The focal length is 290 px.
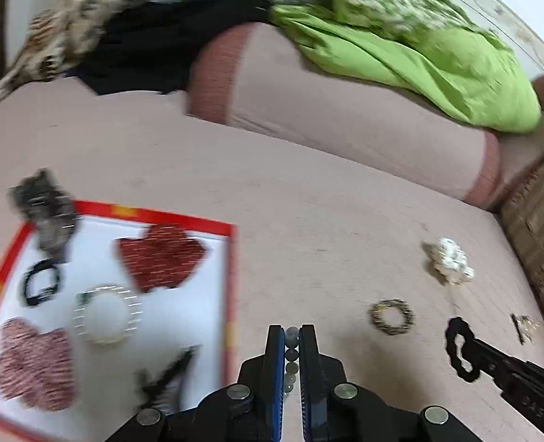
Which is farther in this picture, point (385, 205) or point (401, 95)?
point (401, 95)

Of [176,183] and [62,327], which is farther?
[176,183]

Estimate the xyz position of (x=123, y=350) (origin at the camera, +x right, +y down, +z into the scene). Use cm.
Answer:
(-14.0, 11.4, 22.5)

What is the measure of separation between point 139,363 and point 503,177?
2.989 feet

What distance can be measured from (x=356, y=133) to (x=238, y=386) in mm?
599

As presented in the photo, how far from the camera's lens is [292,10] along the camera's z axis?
21.11 inches

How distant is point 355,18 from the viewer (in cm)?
49.3

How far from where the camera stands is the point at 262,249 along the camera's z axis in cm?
36.7

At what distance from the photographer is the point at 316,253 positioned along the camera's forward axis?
387mm

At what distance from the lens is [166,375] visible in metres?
0.221

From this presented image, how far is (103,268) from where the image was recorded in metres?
0.277

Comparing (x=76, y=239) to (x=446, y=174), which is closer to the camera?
(x=76, y=239)

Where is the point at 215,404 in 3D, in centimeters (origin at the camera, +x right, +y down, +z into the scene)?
(-1.7, 5.1, 6.9)

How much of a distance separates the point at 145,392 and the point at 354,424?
8.61 inches

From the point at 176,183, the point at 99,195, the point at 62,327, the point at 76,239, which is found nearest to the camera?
the point at 62,327

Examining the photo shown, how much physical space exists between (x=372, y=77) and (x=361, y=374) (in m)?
0.542

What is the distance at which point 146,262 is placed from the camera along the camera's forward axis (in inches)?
10.39

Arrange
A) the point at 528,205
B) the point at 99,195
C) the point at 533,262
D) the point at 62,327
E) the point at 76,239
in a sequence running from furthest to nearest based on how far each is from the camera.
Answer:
the point at 528,205, the point at 533,262, the point at 99,195, the point at 76,239, the point at 62,327

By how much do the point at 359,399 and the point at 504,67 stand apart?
81.0cm

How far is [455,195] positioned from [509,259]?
0.222m

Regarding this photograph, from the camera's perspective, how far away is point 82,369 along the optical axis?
19.9cm

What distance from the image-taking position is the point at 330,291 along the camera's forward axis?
349 millimetres

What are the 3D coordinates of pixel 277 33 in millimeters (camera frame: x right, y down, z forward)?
(4, -417, 550)
